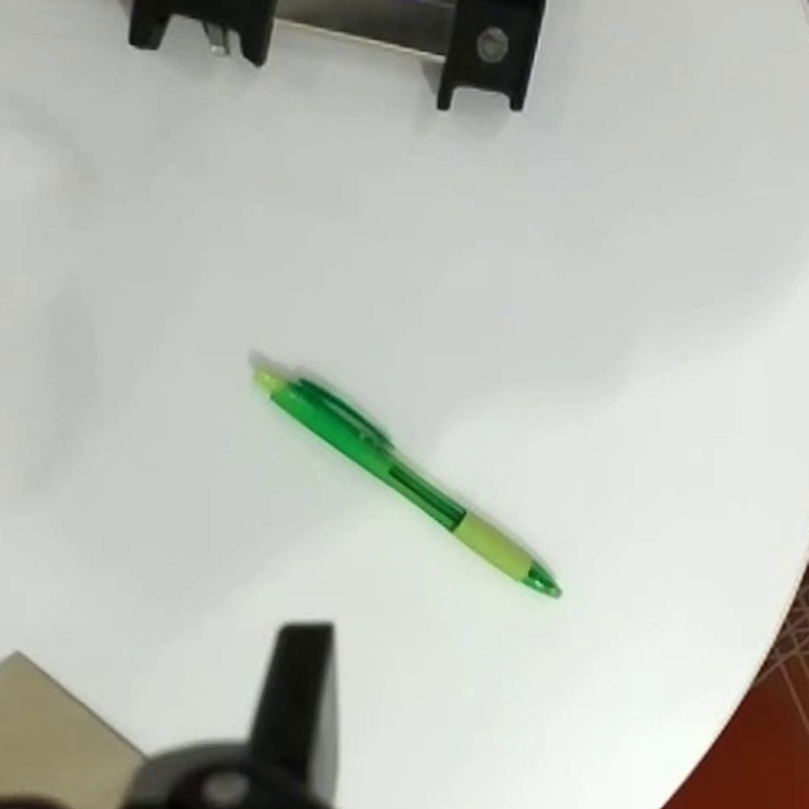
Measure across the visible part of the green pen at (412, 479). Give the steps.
Real size ≈ 13.8 cm
Opposite edges: (259, 364), (560, 591)
Size in the image = sqrt((560 - 259)^2 + (591 - 364)^2) = 377 px
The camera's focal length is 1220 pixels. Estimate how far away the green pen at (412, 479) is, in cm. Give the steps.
Depth = focal length * real size / size in the image = 1220 * 13.8 / 377 = 44.7 cm
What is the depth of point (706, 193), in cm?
40.8
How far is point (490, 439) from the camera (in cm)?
43.8
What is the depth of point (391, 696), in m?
0.476
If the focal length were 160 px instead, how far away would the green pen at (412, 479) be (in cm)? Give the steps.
Depth = focal length * real size / size in the image = 160 * 13.8 / 377 = 5.9 cm
